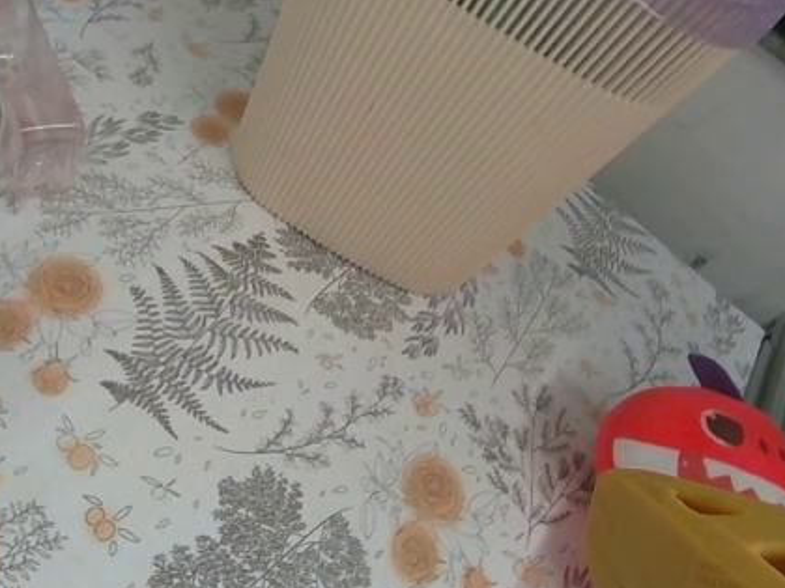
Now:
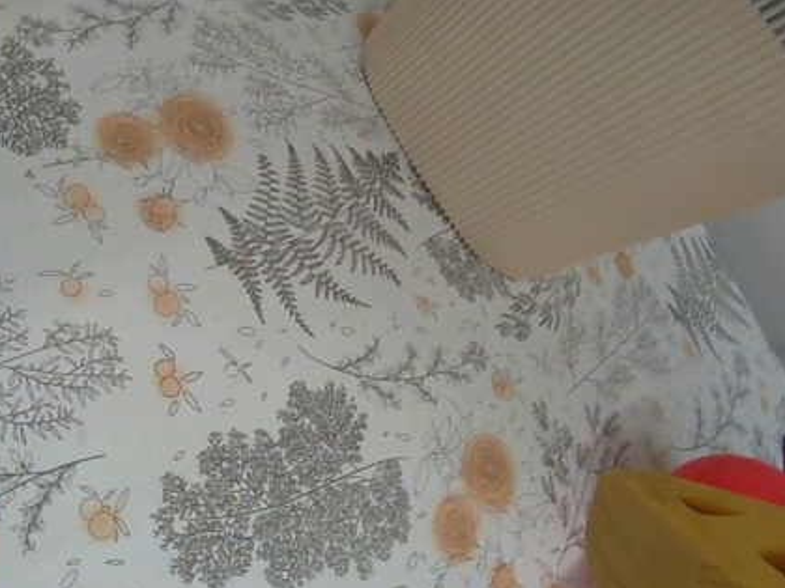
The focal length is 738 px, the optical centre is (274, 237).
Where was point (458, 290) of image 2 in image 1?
[357, 334]
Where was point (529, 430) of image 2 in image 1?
[463, 435]
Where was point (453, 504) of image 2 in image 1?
[406, 533]
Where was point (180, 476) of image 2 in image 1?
out of view
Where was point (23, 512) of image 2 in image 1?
out of view
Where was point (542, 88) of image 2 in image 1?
[346, 144]
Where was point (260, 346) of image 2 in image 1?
[179, 460]
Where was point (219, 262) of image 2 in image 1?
[120, 399]
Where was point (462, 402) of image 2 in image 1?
[389, 435]
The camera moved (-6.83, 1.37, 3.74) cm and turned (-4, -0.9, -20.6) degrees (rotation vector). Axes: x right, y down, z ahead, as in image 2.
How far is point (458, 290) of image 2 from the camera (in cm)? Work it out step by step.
Same point in image 1: (357, 334)
Lens distortion: small
Without the rotation = (357, 334) rotated by (4, 0.9, 20.6) degrees = (338, 308)
Disparity in x = 338 - 458 = -120 px
Pixels from centre = 338 - 274 = 64 px
Depth = (focal length * move right - pixels from centre * move ahead) / disparity = (738 * (-6.83) - 64 * 3.74) / (-120) = (-5040.54 - 239.36) / (-120) = -5279.9 / (-120) = 44.0 cm
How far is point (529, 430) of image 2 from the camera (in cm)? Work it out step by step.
Same point in image 1: (463, 435)
Lens distortion: small
Without the rotation = (463, 435) rotated by (4, 0.9, 20.6) degrees = (400, 437)
Disparity in x = 400 - 529 = -129 px
Pixels from centre = 400 - 274 = 126 px
Depth = (focal length * move right - pixels from centre * move ahead) / disparity = (738 * (-6.83) - 126 * 3.74) / (-129) = (-5040.54 - 471.24) / (-129) = -5511.78 / (-129) = 42.7 cm
